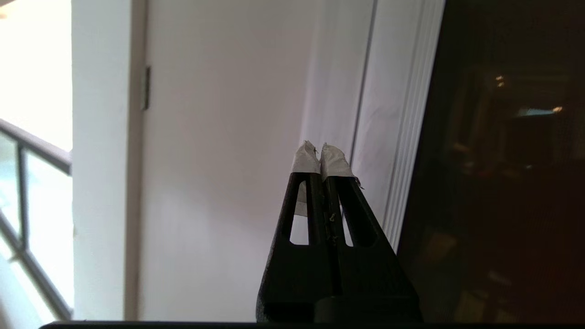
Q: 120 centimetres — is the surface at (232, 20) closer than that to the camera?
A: yep
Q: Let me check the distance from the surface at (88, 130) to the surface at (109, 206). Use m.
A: about 0.242 metres
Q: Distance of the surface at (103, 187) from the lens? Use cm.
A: about 83.8 centimetres
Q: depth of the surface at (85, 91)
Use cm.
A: about 89.4 centimetres
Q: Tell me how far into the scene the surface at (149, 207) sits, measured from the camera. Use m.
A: about 0.736 metres
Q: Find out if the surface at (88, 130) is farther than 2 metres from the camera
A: nope
